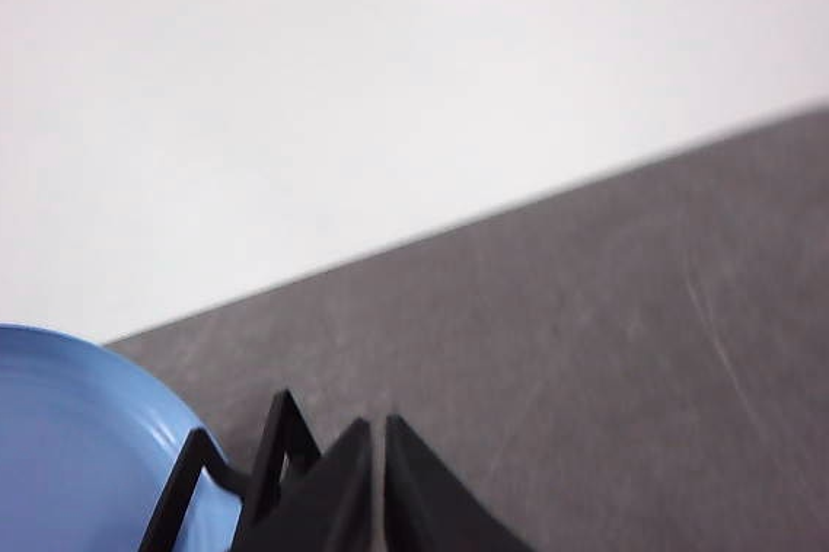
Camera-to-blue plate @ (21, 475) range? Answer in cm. 33.2 centimetres
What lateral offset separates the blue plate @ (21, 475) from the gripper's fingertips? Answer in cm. Left 17.8 centimetres
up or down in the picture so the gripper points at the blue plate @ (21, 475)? Down
